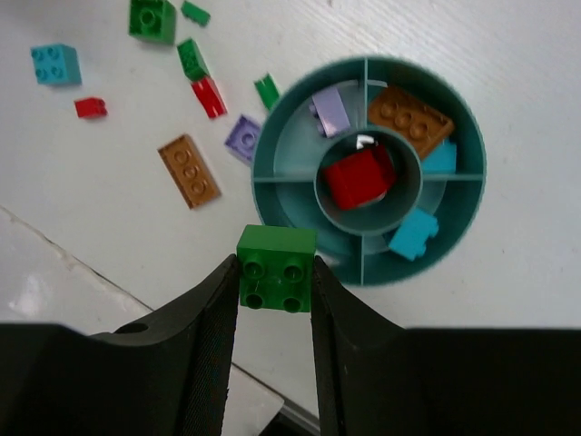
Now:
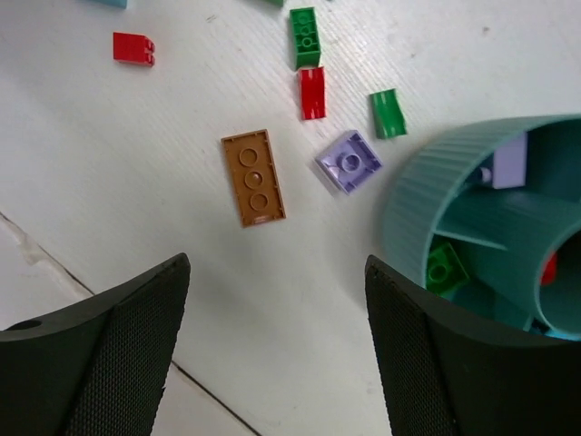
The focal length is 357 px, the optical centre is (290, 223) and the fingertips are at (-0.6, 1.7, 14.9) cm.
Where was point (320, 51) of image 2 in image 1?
[203, 66]
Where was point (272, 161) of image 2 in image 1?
[198, 155]
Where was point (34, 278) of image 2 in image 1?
[74, 279]
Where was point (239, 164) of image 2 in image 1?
[176, 164]
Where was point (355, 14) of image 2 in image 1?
[225, 29]
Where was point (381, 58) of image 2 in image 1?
[254, 54]
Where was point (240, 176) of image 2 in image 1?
[180, 173]
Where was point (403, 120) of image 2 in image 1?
[278, 93]
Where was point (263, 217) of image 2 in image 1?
[206, 198]
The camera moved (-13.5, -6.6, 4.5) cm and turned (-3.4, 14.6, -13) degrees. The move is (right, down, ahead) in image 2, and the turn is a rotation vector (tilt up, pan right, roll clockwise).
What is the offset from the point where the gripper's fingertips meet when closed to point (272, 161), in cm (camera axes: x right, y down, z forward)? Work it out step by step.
In image 1: (198, 155)
Lens distortion: small
Corrected for the turn = (198, 155) rotated by (3.4, -14.6, 13) degrees = (114, 92)
Disparity in x = 114 − 272 = -158 px
Pixels from centre = 114 − 290 = -176 px
Depth = (focal length × move right − pixels from centre × move ahead) ÷ disparity = (357 × (-13.5) − (-176) × 4.5) ÷ (-158) = (-4819.5 − (-792)) ÷ (-158) = -4027.5 ÷ (-158) = 25.5 cm
Right of the camera = (x − centre x) × depth ÷ focal length = (272 − 290) × 25.5 ÷ 357 = -1.3 cm
Down from the camera = (y − centre y) × depth ÷ focal length = (161 − 223) × 25.5 ÷ 357 = -4.4 cm
Offset = (right, down, depth) − fingertips = (-1.3, -4.4, 25.5) − (-0.6, 1.7, 14.9) = (-0.7, -6.1, 10.6) cm
Between the fingers? no
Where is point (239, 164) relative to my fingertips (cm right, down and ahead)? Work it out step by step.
In image 1: (176, 164)
Lens distortion: small
Corrected for the turn = (176, 164) rotated by (3.4, -14.6, 13) degrees = (85, 95)
Disparity in x = 85 − 239 = -154 px
Pixels from centre = 85 − 290 = -205 px
Depth = (focal length × move right − pixels from centre × move ahead) ÷ disparity = (357 × (-13.5) − (-205) × 4.5) ÷ (-154) = (-4819.5 − (-922.5)) ÷ (-154) = -3897 ÷ (-154) = 25.3 cm
Right of the camera = (x − centre x) × depth ÷ focal length = (239 − 290) × 25.3 ÷ 357 = -3.6 cm
Down from the camera = (y − centre y) × depth ÷ focal length = (164 − 223) × 25.3 ÷ 357 = -4.2 cm
Offset = (right, down, depth) − fingertips = (-3.6, -4.2, 25.3) − (-0.6, 1.7, 14.9) = (-3.0, -5.9, 10.4) cm
Between the fingers? no
